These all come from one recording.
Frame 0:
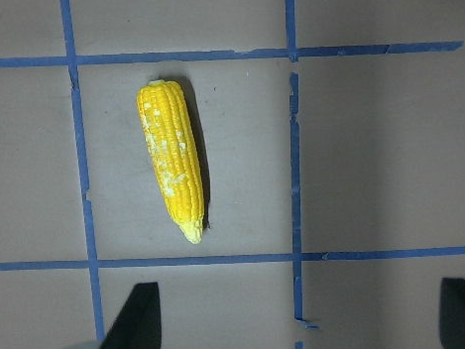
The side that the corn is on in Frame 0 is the left.
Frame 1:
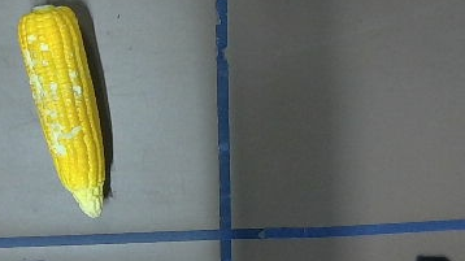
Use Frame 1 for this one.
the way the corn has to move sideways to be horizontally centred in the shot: right.
